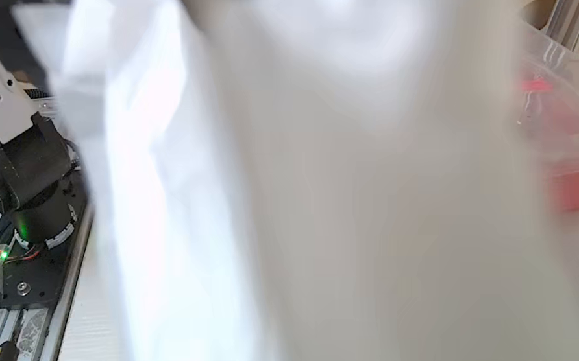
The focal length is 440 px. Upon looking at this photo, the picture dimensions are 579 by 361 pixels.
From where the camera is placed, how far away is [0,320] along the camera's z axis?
40.4 centimetres

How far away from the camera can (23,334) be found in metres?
0.397

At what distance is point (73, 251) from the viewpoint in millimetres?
473

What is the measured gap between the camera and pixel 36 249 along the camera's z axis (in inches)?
17.80

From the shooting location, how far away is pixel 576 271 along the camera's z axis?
493 mm

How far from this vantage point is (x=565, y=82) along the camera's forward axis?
536 mm

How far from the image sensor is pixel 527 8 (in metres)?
0.759
